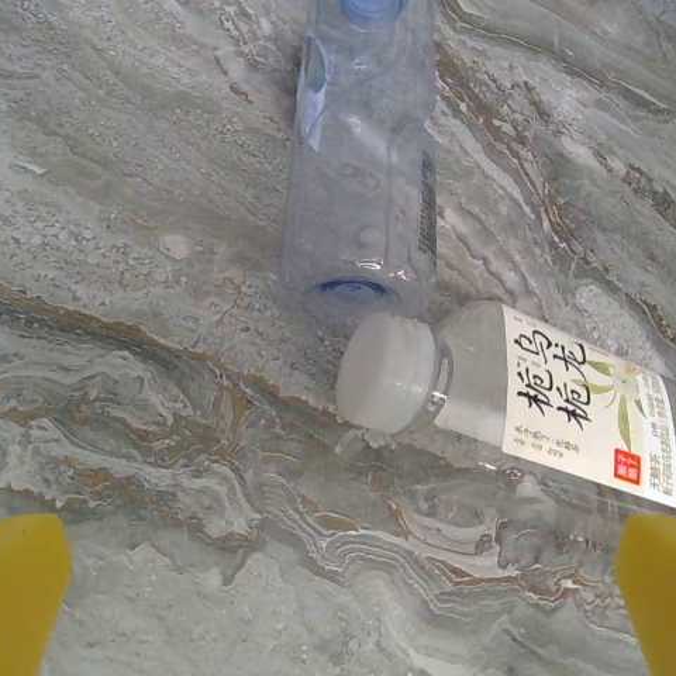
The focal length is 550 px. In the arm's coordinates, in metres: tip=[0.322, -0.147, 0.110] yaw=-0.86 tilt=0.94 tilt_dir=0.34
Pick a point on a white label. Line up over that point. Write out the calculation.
White label: at (552, 402)
Going straight down, the gripper lands at: (204, 558)
Offset right in the image ≈ 0.103 m
Offset up in the image ≈ 0.050 m
Image right, in the arm's axes = (cos(yaw), sin(yaw)) = (cos(-0.86), sin(-0.86)) = (0.652, -0.758)
Image up, in the arm's axes = (-sin(yaw), cos(yaw)) = (0.758, 0.652)
Move = offset right × image right + offset up × image up = 0.103 × (0.652, -0.758) + 0.050 × (0.758, 0.652) = (0.105, -0.045) m
Target = tip + move = (0.322, -0.147) + (0.105, -0.045) = (0.427, -0.192) m
Distance to move = √(0.105² + (-0.045)²) = 0.114 m
Lined up already (within 0.02 m)? 0.114 ≥ 0.02, so no
